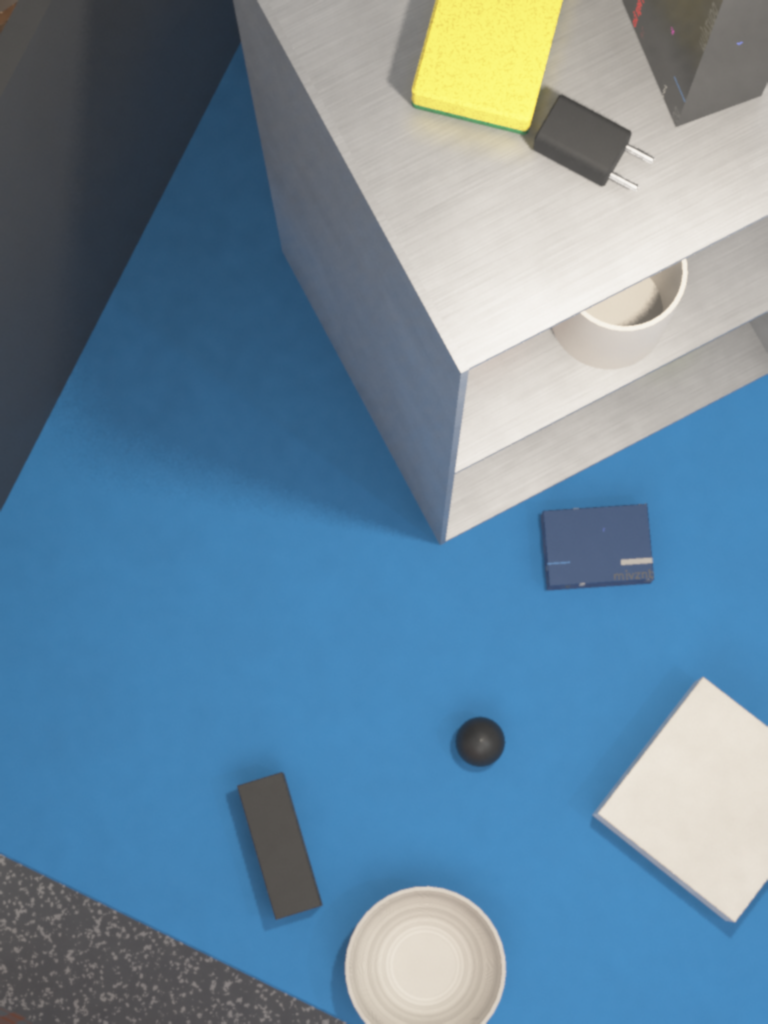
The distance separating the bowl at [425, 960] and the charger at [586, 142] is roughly 2.7 ft.
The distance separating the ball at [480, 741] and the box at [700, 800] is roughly 0.6 ft.
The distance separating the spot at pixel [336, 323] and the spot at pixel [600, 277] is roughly 1.8 ft.
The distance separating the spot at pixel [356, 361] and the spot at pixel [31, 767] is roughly 1.5 ft.
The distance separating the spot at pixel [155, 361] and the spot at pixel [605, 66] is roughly 2.3 ft.
